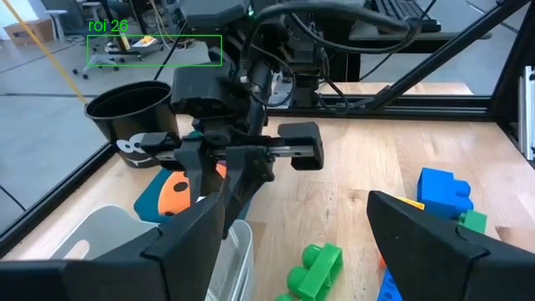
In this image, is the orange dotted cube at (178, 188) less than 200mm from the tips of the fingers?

no

